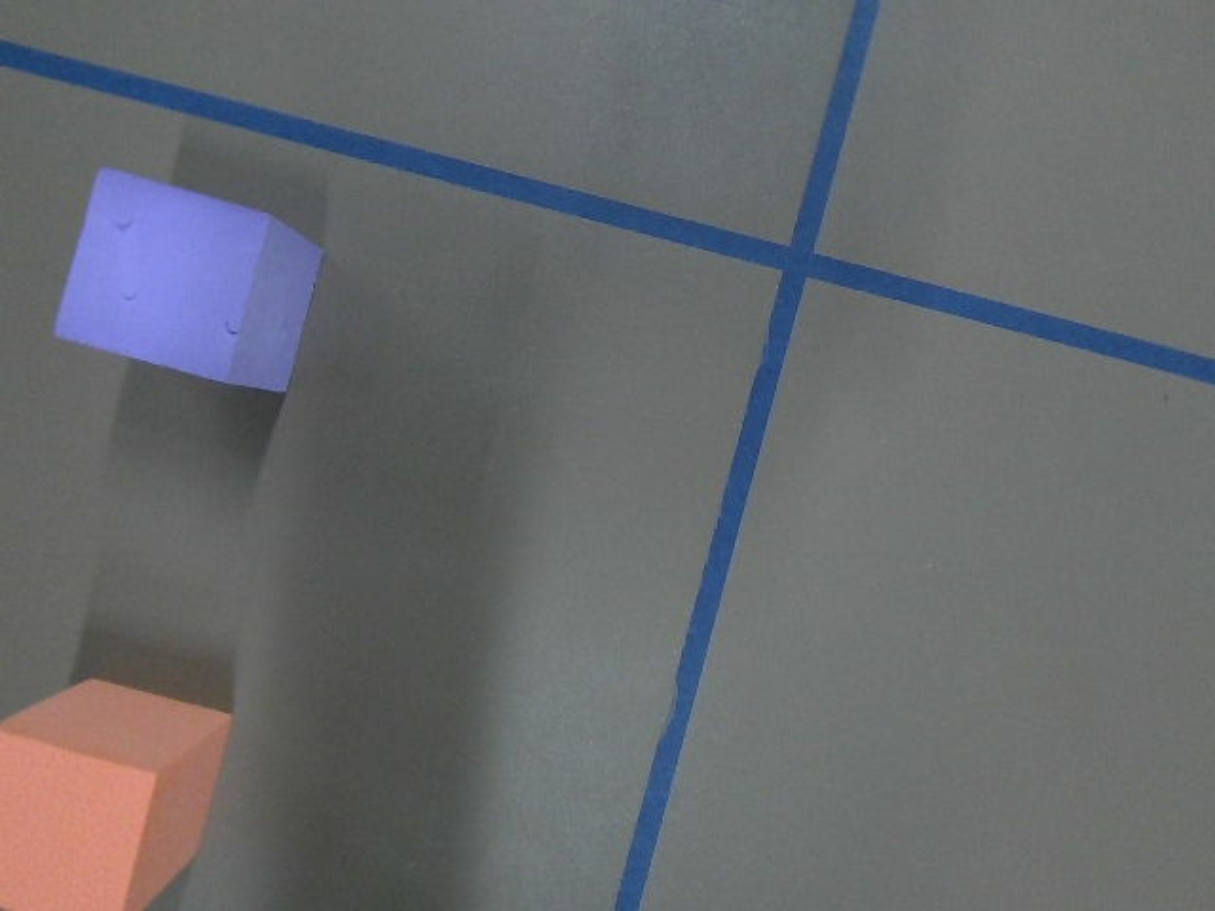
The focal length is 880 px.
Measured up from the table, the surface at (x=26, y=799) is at 0.072 m.
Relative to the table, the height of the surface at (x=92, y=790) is 0.071 m.
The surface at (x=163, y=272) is 0.062 m above the table.
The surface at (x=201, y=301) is 0.062 m above the table.
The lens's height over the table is 0.364 m.
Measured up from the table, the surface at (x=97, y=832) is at 0.072 m.
